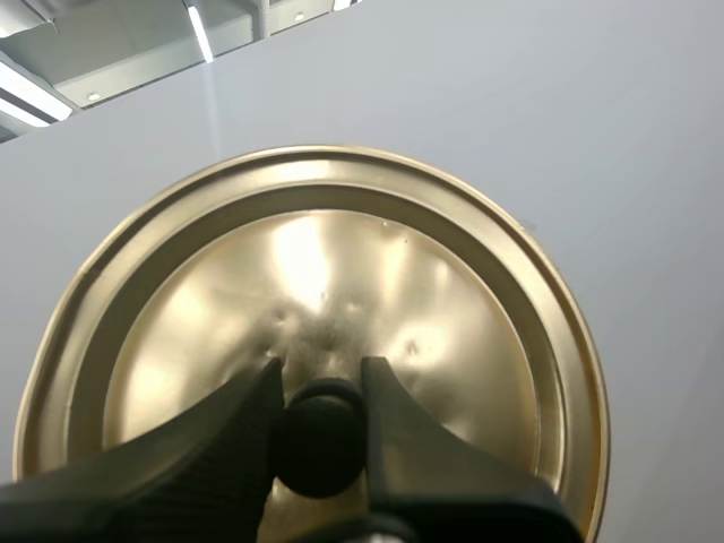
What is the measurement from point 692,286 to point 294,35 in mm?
418

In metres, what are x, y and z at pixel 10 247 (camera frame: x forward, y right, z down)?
(0.327, -0.266, -0.013)

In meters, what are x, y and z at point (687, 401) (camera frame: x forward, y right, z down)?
(0.413, 0.302, 0.129)

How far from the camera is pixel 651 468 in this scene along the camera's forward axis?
0.41 metres

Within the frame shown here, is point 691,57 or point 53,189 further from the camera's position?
point 691,57

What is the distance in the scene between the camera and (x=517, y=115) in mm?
377

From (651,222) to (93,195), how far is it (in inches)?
18.37

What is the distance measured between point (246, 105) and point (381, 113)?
10.9 cm

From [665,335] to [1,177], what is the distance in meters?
0.57

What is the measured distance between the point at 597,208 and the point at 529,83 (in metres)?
0.12

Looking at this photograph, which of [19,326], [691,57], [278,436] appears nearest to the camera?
[278,436]

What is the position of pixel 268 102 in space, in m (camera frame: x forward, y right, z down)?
(0.353, -0.079, -0.130)

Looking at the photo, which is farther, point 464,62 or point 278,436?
point 464,62

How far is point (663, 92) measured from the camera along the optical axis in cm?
39.3

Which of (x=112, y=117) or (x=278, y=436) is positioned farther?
(x=112, y=117)

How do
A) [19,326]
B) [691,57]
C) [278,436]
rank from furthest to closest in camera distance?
[691,57] > [19,326] > [278,436]

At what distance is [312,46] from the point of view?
1.180ft

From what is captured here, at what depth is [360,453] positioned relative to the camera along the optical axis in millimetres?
110

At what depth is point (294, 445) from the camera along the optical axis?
111mm

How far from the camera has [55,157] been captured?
0.33 metres

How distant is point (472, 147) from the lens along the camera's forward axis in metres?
0.37

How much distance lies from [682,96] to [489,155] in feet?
0.63

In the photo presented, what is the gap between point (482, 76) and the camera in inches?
14.74
